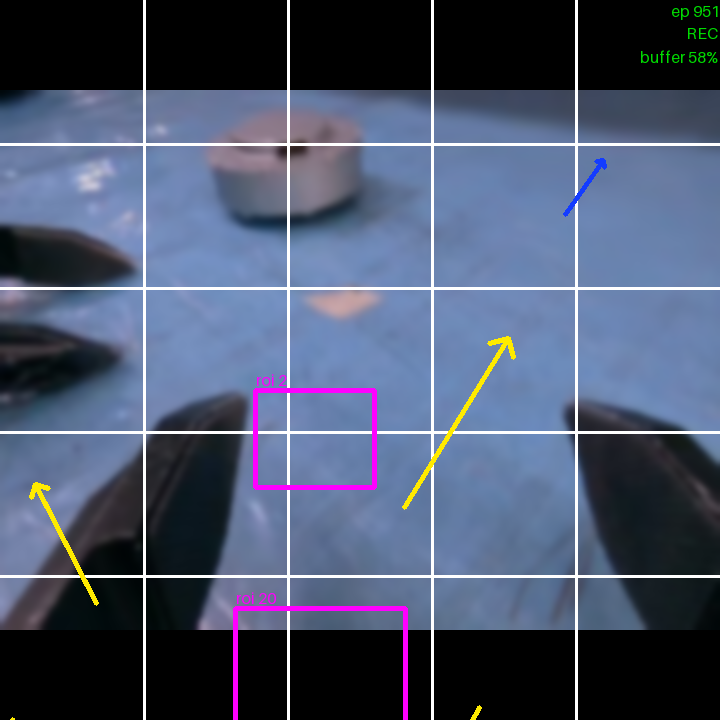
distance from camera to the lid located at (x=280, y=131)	27.2 cm
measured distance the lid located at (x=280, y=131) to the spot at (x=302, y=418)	18.9 cm
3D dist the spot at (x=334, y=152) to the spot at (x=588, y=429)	22.5 cm
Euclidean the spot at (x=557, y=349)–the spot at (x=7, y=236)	25.1 cm
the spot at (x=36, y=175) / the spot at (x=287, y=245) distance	28.9 cm
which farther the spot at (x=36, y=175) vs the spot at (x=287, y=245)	the spot at (x=36, y=175)
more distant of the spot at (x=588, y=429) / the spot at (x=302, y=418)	the spot at (x=302, y=418)
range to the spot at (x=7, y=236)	21.7 cm
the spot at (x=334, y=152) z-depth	26.6 cm
